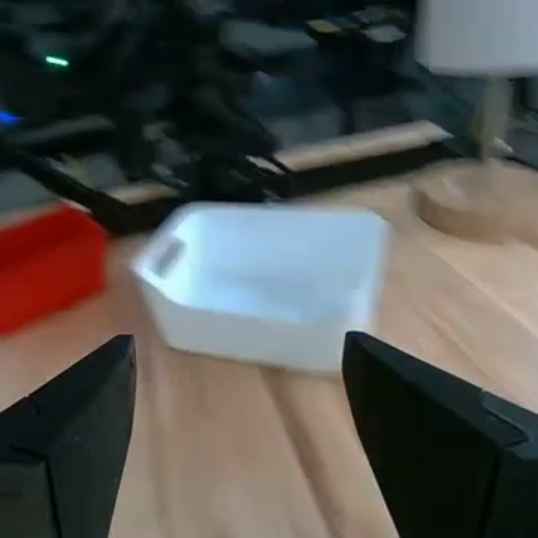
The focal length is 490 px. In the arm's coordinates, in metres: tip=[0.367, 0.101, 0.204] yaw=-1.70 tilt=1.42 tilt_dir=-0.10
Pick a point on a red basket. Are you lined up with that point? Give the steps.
Red basket: pixel (26, 269)
Spot straight below the gripper: below the image
Offset right in the image ≈ -0.208 m
Offset up in the image ≈ 0.333 m
Image right, in the arm's axes = (cos(yaw), sin(yaw)) = (cos(-1.70), sin(-1.70)) = (-0.129, -0.992)
Image up, in the arm's axes = (-sin(yaw), cos(yaw)) = (0.992, -0.129)
Move = offset right · image right + offset up · image up = -0.208 · (-0.129, -0.992) + 0.333 · (0.992, -0.129) = (0.357, 0.163) m
Goal = tip + move = (0.367, 0.101) + (0.357, 0.163) = (0.724, 0.264) m
Distance to move = √(0.357² + 0.163²) = 0.392 m
Lined up (within 0.02 m)? 0.392 ≥ 0.02, so no
